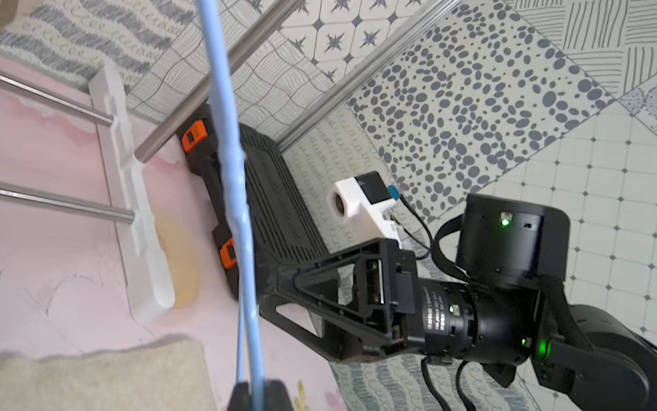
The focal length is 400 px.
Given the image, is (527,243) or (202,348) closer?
(527,243)

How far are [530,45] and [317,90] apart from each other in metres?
0.396

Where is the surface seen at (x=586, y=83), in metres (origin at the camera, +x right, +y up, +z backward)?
(0.416, 0.192, -0.729)

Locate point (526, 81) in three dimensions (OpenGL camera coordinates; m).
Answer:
(0.346, 0.212, -0.775)

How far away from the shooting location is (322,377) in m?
0.696

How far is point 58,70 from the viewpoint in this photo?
0.533 m

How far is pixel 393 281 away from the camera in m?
0.286

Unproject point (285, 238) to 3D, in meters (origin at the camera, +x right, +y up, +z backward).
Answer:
(-0.079, -0.052, -0.686)

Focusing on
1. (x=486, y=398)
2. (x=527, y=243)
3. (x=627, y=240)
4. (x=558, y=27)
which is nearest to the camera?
(x=527, y=243)

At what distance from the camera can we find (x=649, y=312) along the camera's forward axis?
2.118 ft

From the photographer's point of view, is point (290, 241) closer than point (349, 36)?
Yes

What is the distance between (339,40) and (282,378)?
57.4 cm

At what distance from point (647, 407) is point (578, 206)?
460mm

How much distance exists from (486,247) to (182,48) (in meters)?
0.528

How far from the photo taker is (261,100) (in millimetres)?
790

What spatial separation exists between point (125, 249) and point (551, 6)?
0.821m

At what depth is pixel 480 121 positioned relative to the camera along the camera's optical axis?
0.800 metres

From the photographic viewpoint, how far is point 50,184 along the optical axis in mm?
424

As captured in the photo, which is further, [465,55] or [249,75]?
[465,55]

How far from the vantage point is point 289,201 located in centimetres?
79.3

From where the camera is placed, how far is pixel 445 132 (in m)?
0.829

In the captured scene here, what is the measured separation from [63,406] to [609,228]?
74.8 cm

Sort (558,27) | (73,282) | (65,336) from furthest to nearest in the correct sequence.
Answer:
(558,27) → (73,282) → (65,336)
